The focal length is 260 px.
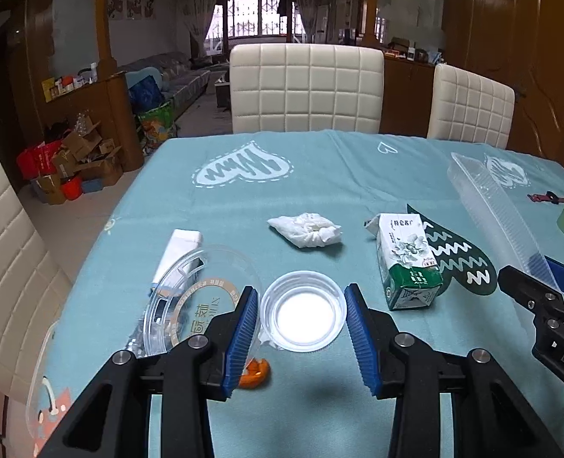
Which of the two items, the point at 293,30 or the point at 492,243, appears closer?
the point at 492,243

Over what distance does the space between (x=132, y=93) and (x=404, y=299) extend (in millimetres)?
2791

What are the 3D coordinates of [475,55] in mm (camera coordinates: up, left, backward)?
(1303, -1416, -1238)

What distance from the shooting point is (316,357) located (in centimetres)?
20.1

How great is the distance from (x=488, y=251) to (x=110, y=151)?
2385mm

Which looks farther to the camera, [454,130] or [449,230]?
[454,130]

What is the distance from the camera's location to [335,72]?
1.860 feet

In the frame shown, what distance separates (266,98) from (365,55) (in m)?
0.276

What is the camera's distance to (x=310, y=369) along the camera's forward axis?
194mm

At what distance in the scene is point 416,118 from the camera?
1768 mm

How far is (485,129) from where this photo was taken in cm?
66.6

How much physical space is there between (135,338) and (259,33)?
5.977 m

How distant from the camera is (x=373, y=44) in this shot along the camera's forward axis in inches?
59.67

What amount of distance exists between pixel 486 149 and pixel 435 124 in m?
0.193

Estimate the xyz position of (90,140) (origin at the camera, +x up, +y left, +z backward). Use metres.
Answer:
(0.694, 1.566, -1.632)

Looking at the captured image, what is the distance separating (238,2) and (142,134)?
414.2 cm

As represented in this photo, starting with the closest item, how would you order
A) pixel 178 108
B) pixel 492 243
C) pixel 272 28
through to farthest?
pixel 492 243, pixel 178 108, pixel 272 28

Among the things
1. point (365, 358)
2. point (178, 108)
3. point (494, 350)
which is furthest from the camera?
point (178, 108)

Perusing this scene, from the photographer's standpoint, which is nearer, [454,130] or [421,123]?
[454,130]

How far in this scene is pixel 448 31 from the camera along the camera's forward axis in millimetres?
1399

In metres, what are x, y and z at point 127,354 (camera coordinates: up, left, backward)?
(-0.039, 0.049, -0.066)

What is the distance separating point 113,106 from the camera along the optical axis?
64.25 inches

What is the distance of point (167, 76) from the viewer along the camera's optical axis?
3.416 m
